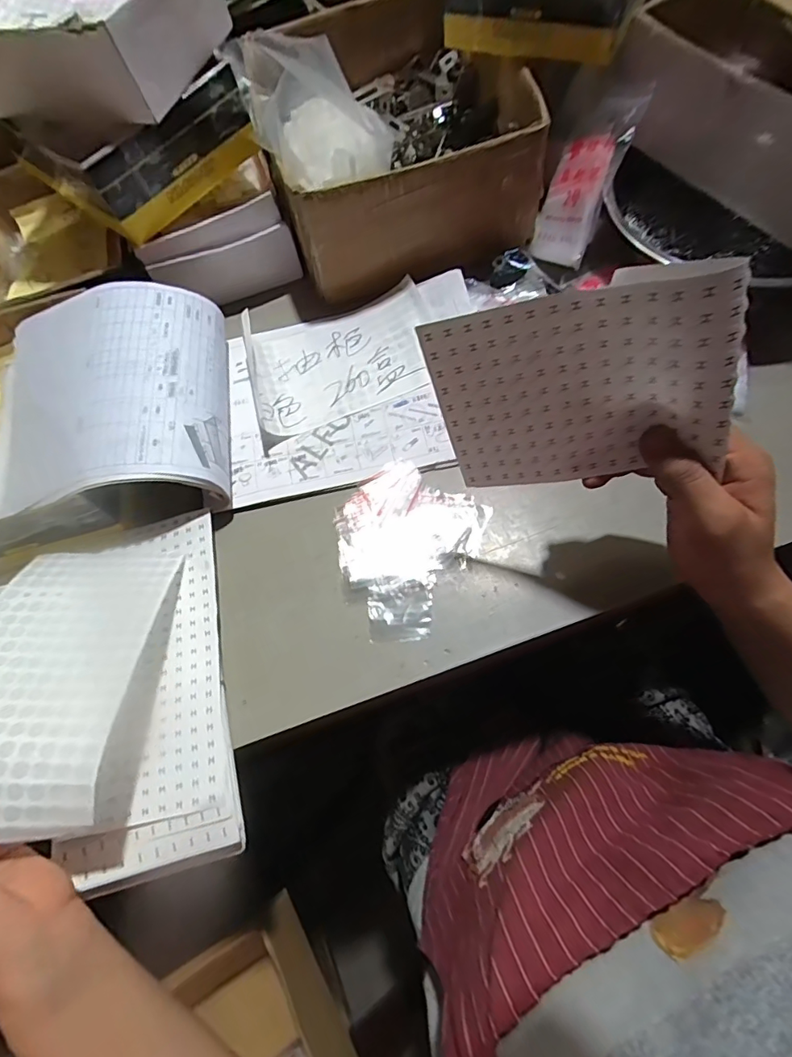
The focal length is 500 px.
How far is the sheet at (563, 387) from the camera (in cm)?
29.3
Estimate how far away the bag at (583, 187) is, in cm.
49.8
